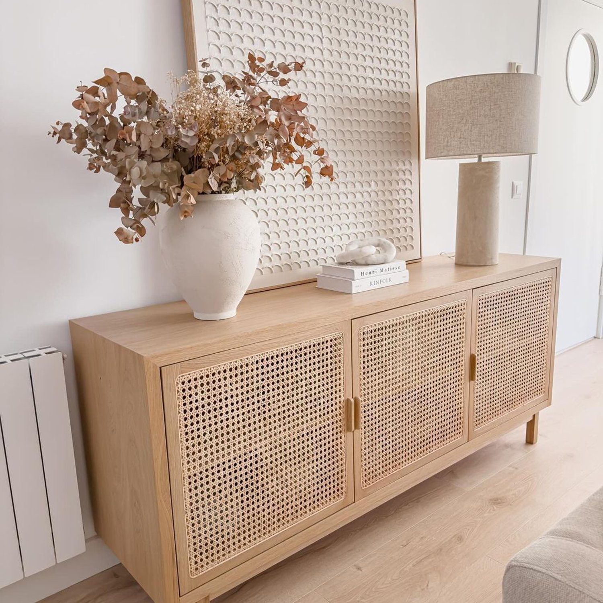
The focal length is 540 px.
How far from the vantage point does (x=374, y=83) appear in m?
2.02

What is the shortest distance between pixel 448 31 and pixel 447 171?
597mm

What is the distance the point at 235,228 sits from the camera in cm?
131

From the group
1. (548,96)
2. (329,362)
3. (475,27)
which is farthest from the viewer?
(548,96)

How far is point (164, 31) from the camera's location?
1545 millimetres

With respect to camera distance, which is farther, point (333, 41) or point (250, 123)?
point (333, 41)

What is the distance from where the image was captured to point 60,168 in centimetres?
142

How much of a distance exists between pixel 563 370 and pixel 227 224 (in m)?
2.68

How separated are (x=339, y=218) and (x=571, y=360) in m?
2.24

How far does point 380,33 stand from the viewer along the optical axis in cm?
203

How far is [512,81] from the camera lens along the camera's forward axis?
77.0 inches

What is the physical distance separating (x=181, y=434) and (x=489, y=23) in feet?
7.90

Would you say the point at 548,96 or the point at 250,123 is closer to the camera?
the point at 250,123

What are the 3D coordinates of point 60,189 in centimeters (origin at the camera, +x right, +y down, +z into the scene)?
(-64, -30, 142)

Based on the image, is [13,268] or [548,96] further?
[548,96]

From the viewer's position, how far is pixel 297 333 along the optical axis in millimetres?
1375

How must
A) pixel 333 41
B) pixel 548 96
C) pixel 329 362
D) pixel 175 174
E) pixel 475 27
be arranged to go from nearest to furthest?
pixel 175 174 → pixel 329 362 → pixel 333 41 → pixel 475 27 → pixel 548 96

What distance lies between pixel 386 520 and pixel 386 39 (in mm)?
1752

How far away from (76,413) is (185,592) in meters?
0.58

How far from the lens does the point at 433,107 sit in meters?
2.08

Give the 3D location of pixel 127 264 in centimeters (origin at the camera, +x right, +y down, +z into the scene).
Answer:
(-50, -11, 156)

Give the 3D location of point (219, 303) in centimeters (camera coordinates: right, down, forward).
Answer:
(-21, 1, 137)

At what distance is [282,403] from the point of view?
1.38 meters
